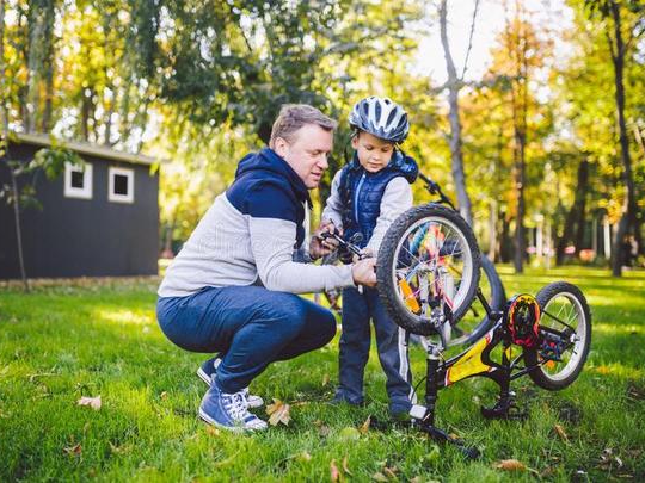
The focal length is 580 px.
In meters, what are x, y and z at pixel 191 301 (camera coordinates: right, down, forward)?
(-0.64, 0.29, 2.86)

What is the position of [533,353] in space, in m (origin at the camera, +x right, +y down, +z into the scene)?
(1.10, 0.59, 3.05)

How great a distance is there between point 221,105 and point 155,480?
21.3ft

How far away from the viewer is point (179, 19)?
7.35 m

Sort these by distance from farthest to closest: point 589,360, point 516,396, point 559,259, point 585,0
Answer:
point 559,259
point 585,0
point 589,360
point 516,396

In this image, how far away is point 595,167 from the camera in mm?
27675

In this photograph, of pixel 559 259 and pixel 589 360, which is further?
pixel 559 259

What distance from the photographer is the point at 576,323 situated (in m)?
3.56

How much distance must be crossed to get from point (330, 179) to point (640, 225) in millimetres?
36906

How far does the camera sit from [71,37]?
11965mm

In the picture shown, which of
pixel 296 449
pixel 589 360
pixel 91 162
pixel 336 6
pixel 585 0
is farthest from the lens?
pixel 91 162

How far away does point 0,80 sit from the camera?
7.21 m

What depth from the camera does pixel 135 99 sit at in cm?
758

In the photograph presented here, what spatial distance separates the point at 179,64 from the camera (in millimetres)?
7719

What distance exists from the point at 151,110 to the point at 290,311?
19.9ft

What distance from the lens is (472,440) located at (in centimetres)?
268

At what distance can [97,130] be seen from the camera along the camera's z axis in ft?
75.0

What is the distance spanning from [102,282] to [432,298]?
12.1 meters

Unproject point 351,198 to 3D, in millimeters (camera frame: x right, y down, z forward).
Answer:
(165, -242, 3289)

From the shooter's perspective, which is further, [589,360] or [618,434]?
[589,360]

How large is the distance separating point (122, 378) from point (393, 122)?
2279 mm

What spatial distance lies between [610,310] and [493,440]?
616 cm

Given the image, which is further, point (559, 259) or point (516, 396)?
point (559, 259)
